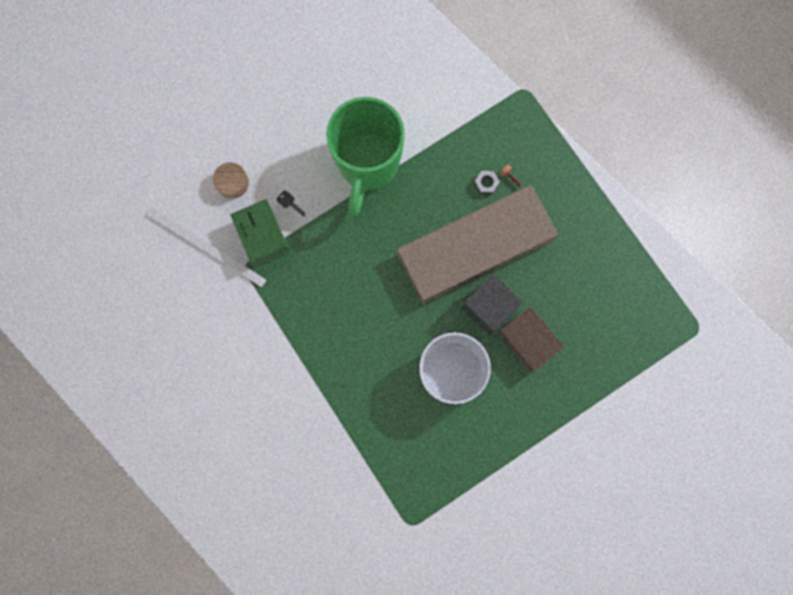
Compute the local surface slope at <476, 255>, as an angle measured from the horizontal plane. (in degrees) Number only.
0
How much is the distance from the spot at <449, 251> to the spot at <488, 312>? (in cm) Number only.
9
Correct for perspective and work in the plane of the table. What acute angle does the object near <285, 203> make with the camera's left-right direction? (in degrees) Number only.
41
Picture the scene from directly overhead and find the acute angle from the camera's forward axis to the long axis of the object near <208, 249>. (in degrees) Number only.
56
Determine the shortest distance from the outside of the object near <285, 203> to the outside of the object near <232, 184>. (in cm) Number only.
4
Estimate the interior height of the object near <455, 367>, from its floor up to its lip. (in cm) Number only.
6
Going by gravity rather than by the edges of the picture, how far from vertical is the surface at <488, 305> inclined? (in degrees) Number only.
90
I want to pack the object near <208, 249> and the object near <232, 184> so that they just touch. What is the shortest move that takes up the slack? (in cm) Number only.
6
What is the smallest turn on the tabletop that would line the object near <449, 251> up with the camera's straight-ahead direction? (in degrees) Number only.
65
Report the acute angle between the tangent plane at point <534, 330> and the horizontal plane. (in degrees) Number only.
0
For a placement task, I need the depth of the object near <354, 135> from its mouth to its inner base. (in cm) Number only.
9
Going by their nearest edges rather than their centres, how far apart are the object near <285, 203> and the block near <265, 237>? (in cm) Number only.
1
